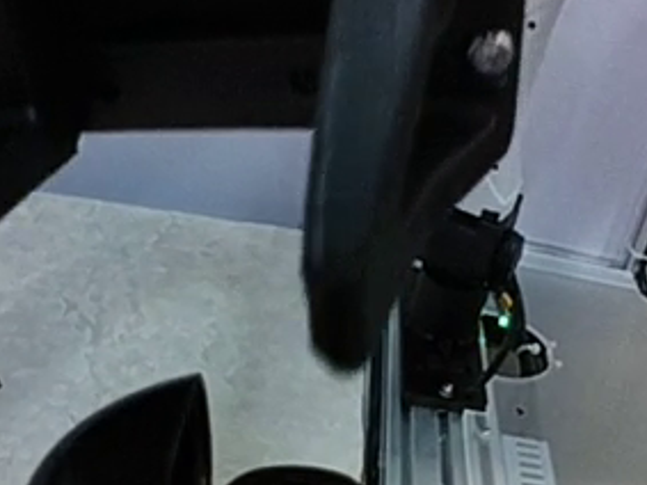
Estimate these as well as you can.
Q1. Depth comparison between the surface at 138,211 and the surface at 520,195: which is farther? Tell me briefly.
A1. The surface at 138,211 lies farther out.

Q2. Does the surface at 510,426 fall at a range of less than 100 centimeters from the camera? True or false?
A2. True

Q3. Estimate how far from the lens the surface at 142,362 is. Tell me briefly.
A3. About 58.3 centimeters from the camera.

